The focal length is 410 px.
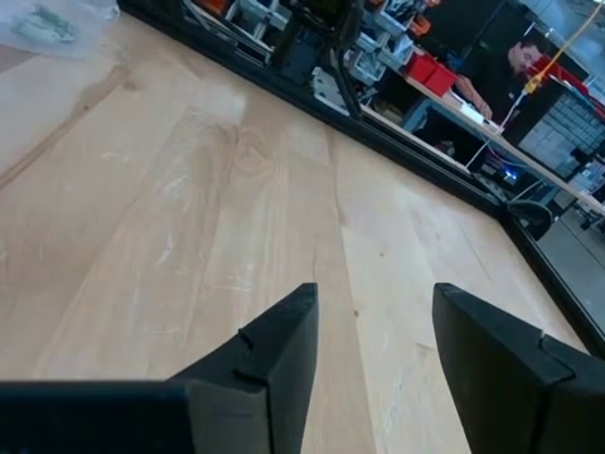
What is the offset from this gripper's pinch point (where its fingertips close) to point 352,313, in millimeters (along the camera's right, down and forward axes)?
(11, 33, 137)

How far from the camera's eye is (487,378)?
0.238 ft

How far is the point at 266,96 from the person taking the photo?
1.475ft

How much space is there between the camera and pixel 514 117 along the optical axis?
2113 millimetres

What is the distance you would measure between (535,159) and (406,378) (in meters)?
2.328

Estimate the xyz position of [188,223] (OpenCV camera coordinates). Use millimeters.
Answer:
(-63, -2, 231)

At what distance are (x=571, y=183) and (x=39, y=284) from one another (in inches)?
105.37

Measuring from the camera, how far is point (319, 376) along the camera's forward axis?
0.641ft

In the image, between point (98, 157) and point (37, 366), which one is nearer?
point (37, 366)

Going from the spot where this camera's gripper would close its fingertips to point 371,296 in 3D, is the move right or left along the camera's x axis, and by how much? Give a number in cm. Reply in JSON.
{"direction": "right", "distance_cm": 2.7}

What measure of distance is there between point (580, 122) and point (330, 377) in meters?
2.417

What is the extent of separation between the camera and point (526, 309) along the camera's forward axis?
0.385 metres

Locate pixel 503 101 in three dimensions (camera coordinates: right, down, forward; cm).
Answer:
(113.4, -70.7, 220.0)

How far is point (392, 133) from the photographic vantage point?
55.5 cm

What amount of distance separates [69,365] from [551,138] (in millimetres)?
2452

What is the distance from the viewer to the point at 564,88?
1.926 meters

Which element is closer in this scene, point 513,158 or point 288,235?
point 288,235

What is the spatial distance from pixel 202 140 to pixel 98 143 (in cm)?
7.8

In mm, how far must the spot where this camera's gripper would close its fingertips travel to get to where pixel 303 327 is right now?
34

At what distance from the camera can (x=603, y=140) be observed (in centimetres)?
208.7

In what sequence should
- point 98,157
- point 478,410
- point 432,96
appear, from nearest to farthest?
point 478,410 < point 98,157 < point 432,96

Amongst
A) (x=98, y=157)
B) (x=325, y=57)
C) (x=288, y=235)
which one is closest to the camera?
(x=98, y=157)

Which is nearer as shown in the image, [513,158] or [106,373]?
[106,373]

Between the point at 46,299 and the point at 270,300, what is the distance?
3.91 inches

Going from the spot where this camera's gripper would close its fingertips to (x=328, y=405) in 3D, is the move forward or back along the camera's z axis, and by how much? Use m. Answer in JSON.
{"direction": "forward", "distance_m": 0.077}

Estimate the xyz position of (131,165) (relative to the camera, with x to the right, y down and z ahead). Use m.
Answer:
(-0.099, -0.036, 0.244)

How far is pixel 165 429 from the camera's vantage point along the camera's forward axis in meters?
0.036
